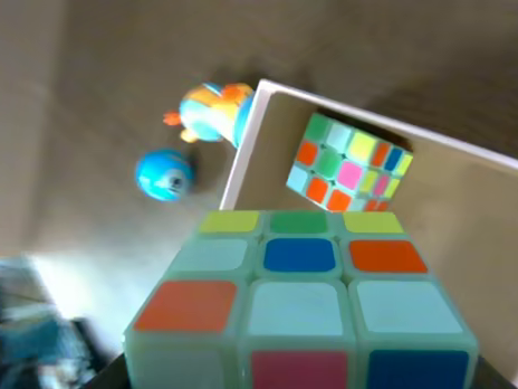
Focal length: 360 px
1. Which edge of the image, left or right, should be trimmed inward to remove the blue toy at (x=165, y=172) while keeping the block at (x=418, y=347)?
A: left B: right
A
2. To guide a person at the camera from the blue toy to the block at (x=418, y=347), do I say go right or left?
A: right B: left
A
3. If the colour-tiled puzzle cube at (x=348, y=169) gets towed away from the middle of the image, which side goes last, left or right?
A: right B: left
B
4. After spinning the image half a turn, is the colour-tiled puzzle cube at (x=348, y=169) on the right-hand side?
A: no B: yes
A
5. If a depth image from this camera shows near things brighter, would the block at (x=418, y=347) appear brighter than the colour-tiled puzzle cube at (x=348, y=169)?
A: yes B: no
A
